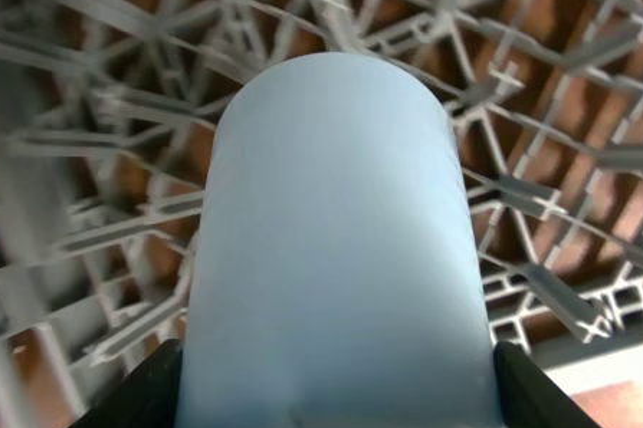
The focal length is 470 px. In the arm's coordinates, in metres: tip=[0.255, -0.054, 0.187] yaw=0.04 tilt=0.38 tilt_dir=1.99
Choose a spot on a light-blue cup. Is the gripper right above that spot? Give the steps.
Light-blue cup: at (338, 368)
Going straight down, the gripper lands at: (322, 367)
Error right in the image ~ 0.007 m
Error up in the image ~ 0.013 m
Image right, in the arm's axes = (cos(yaw), sin(yaw)) = (cos(0.04), sin(0.04)) = (0.999, 0.040)
Image up, in the arm's axes = (-sin(yaw), cos(yaw)) = (-0.040, 0.999)
Move = error right * image right + error up * image up = 0.007 * (0.999, 0.040) + 0.013 * (-0.040, 0.999) = (0.006, 0.013) m
Target = tip + move = (0.255, -0.054) + (0.006, 0.013) = (0.261, -0.041) m
Distance to move = sqrt(0.006**2 + 0.013**2) = 0.014 m
Lined up (within 0.02 m)? 0.014 < 0.02, so yes
